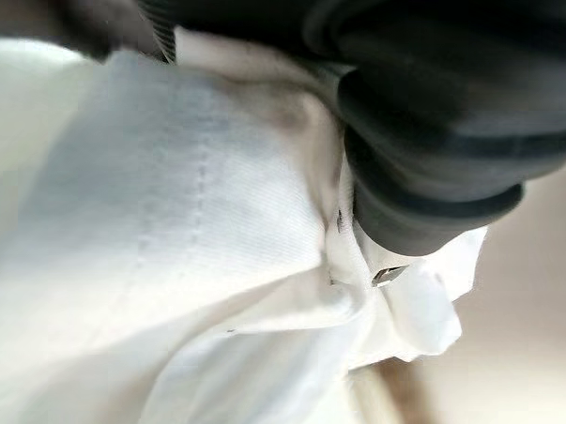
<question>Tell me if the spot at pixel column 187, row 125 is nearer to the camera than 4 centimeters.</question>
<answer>Nope</answer>
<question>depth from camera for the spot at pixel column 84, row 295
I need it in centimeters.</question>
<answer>6.7 centimeters</answer>
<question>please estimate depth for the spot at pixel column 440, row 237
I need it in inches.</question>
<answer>3.0 inches</answer>
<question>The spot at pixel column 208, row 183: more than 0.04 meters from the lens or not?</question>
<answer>Yep</answer>
